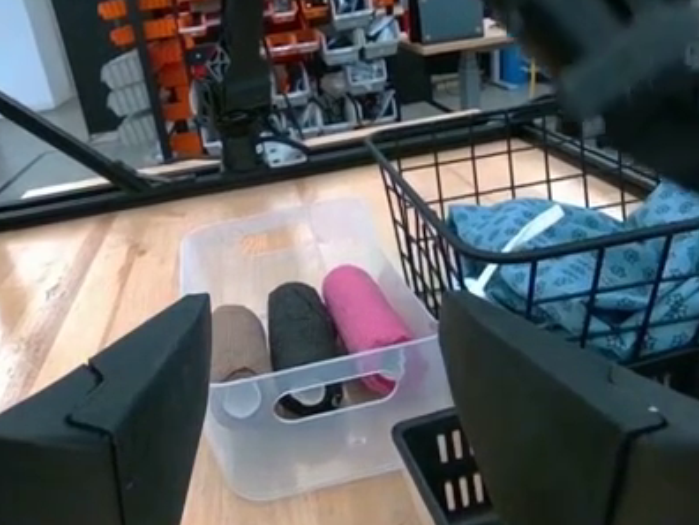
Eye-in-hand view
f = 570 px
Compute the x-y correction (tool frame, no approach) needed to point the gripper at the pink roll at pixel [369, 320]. right 2.0 inches; down 5.0 inches
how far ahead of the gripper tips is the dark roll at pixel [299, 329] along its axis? ~8.4 inches
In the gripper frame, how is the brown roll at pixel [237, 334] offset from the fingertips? left 1.2 inches; down 5.4 inches; forward 8.2 inches
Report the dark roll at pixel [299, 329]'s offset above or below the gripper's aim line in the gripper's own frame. down 5.3 inches
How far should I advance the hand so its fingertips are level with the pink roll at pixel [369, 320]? ~8.2 inches
